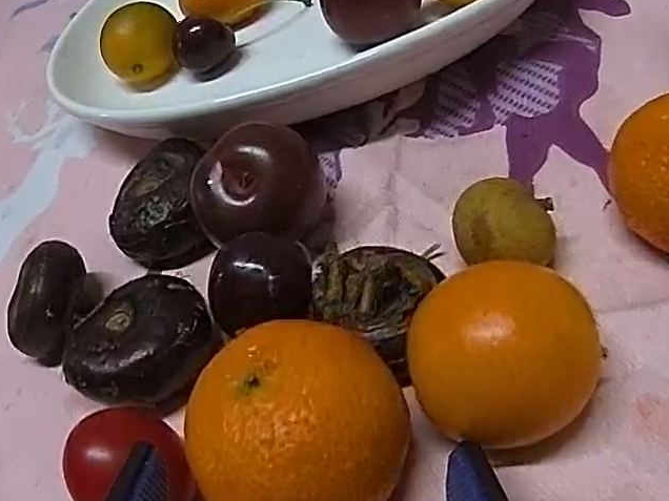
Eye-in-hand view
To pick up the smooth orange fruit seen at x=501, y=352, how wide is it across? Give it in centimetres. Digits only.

3.7

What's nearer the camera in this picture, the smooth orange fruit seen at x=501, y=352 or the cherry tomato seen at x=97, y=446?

smooth orange fruit

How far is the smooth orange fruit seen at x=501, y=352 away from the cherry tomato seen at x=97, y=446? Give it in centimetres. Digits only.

8.8

